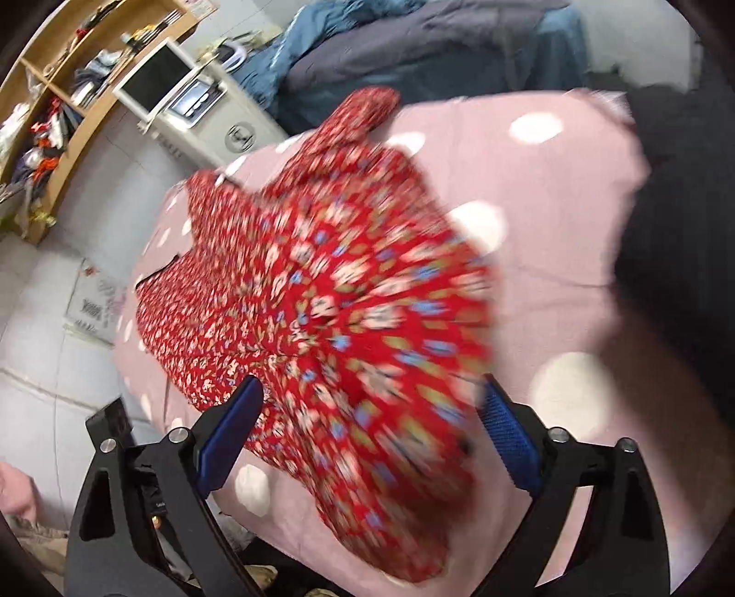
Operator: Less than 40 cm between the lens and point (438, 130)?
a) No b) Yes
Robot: b) Yes
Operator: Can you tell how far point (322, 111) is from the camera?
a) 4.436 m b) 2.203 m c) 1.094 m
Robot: c) 1.094 m
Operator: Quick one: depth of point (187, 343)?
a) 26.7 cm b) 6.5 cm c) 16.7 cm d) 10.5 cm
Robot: a) 26.7 cm
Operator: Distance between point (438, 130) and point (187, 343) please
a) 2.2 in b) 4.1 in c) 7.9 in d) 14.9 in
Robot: d) 14.9 in
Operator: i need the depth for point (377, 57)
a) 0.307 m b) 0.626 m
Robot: b) 0.626 m
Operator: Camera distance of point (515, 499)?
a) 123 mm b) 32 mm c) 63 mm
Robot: a) 123 mm
